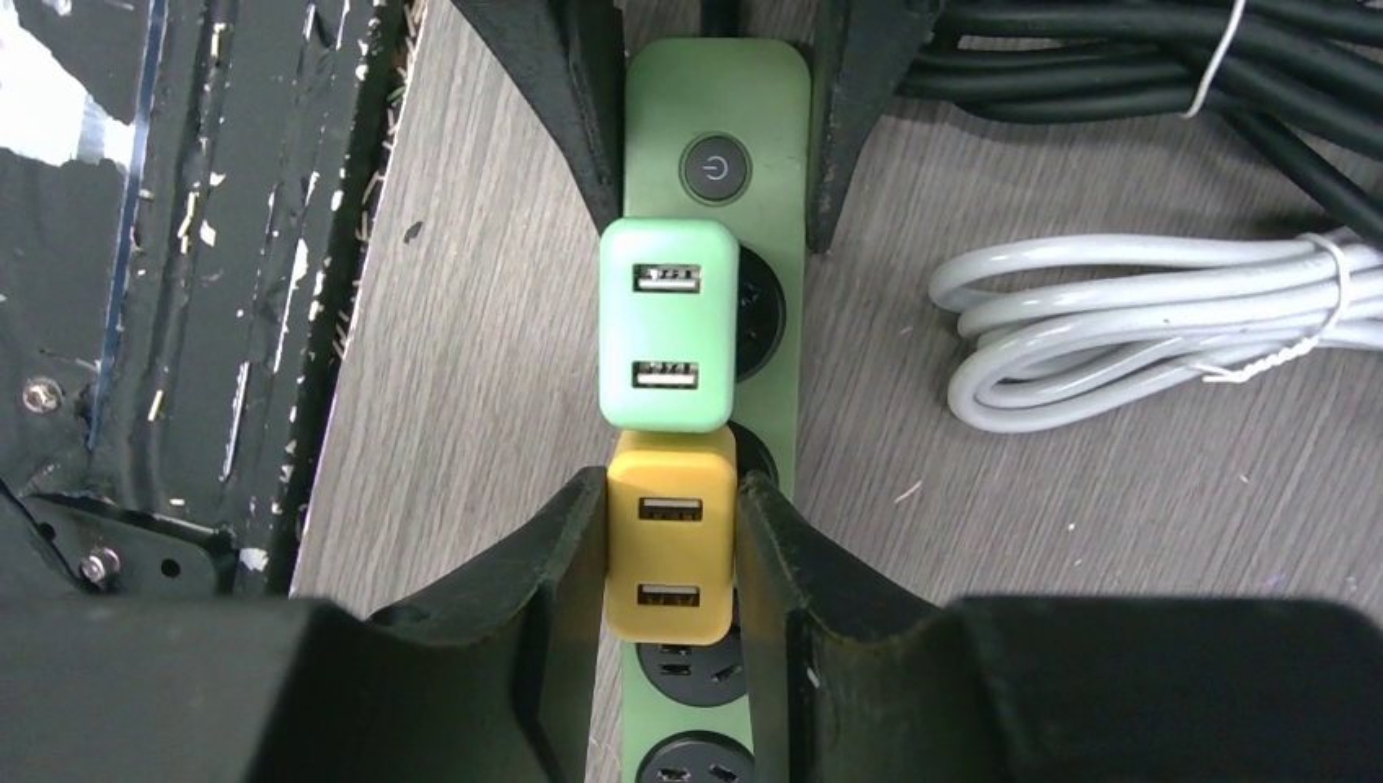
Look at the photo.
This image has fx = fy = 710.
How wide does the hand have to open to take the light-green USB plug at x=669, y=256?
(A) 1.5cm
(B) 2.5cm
B
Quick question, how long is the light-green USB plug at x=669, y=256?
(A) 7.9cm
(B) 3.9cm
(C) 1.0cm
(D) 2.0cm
B
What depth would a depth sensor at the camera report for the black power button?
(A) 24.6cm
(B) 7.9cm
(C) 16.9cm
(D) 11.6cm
C
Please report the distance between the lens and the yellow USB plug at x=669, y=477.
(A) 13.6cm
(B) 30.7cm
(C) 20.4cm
A
